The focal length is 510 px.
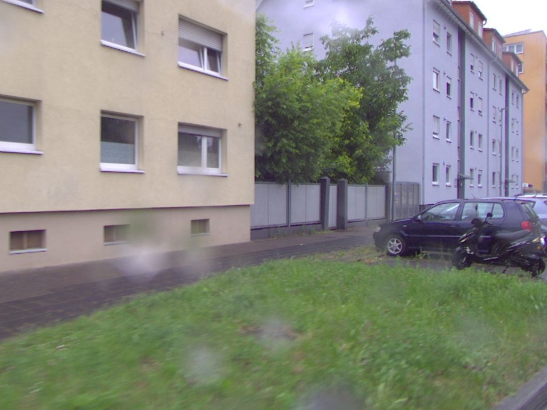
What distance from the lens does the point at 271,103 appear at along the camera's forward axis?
15851mm

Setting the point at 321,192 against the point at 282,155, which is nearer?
the point at 282,155

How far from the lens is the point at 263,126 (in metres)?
16.7

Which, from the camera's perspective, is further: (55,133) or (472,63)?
(472,63)

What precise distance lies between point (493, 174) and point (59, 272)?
43525 millimetres

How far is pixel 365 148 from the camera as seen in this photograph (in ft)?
77.2

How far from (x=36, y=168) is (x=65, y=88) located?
1.69 meters

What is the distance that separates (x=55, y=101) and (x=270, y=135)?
7964mm

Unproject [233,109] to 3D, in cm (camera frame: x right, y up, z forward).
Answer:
(-114, 263, 1453)

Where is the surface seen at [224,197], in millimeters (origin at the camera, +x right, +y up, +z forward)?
(-1379, 187, 14241)

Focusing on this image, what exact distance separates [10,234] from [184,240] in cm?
492

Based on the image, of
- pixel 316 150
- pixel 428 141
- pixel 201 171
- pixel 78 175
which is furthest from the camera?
pixel 428 141

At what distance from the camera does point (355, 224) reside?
73.4 feet

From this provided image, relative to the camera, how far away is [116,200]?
10.8 meters

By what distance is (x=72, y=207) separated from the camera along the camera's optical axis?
9.88 m

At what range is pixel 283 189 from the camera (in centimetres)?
1746

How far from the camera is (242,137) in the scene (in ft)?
48.9

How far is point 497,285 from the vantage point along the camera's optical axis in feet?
26.2

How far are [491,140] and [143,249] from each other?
3982 cm

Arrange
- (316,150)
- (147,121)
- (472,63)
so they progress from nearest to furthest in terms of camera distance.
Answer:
(147,121) < (316,150) < (472,63)

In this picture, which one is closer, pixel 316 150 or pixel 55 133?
pixel 55 133

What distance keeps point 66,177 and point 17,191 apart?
1.13m

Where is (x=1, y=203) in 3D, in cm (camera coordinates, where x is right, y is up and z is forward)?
(-486, 0, 852)
